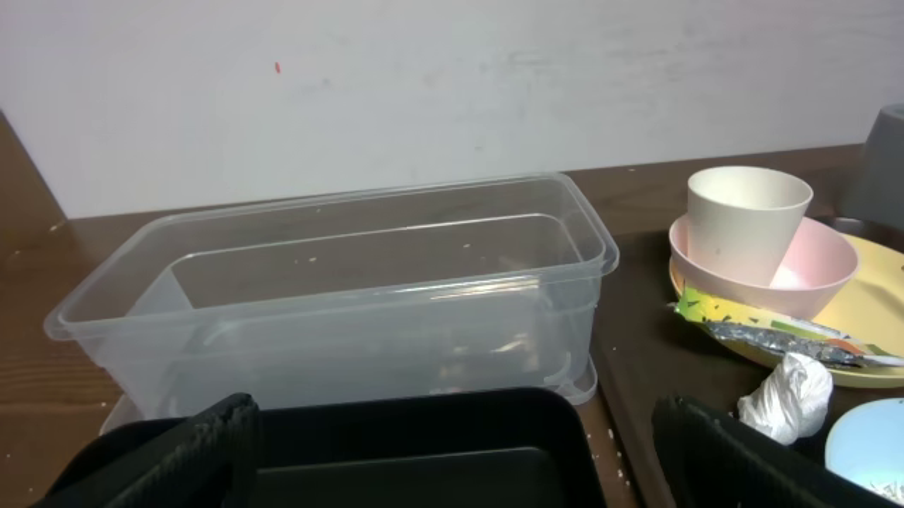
Aligning the claw with the light blue bowl near (865, 445) in the gripper frame takes 20.0 cm right and 10.9 cm down.
By my estimate, the light blue bowl near (865, 445) is 22.2 cm from the camera.
From the fingertips, the distance to the pink bowl near (821, 263) comes to 34.9 cm.
Along the gripper's pointing direction, the yellow plate near (865, 311) lies ahead of the fingertips by 20.6 cm.
I need to move sideways to line up with the yellow plate near (865, 311), and the move is 29.5 cm right.
